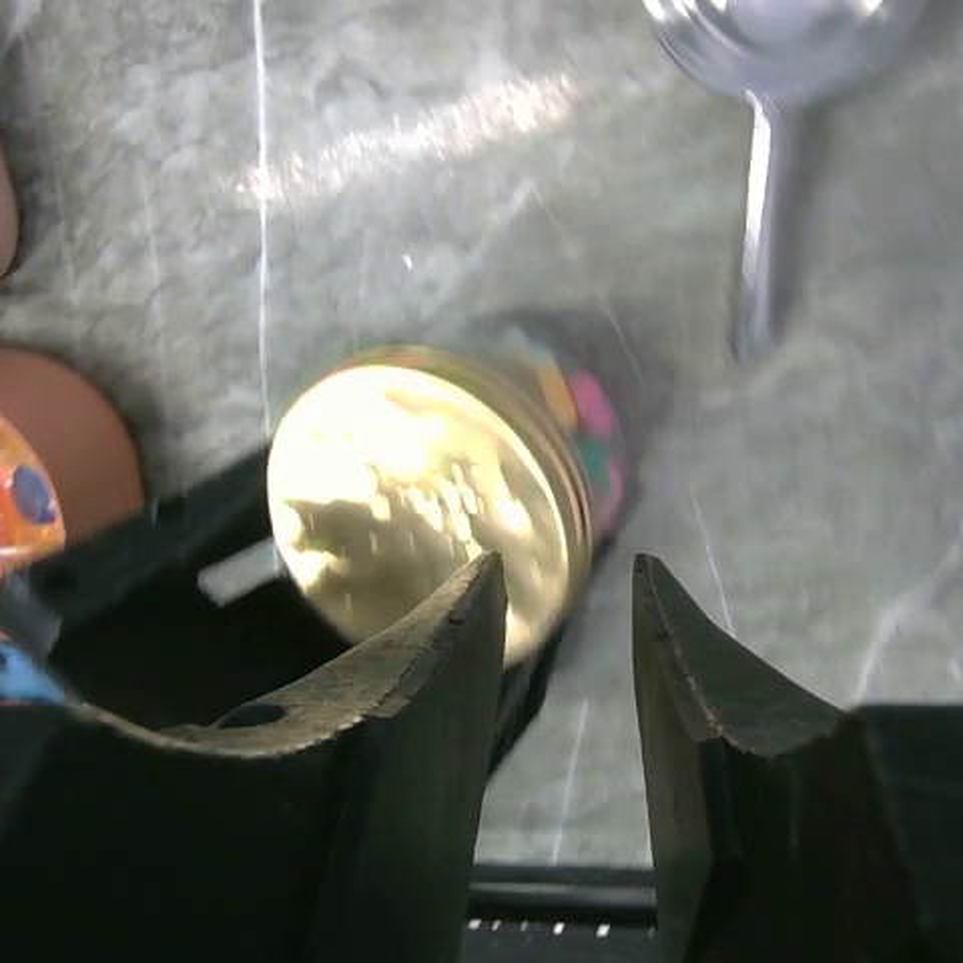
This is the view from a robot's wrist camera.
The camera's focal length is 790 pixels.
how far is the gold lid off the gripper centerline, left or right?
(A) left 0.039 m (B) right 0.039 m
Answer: A
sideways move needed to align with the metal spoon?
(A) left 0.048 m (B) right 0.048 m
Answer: B
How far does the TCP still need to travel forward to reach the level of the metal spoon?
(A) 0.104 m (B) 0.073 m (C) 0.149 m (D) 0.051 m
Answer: A
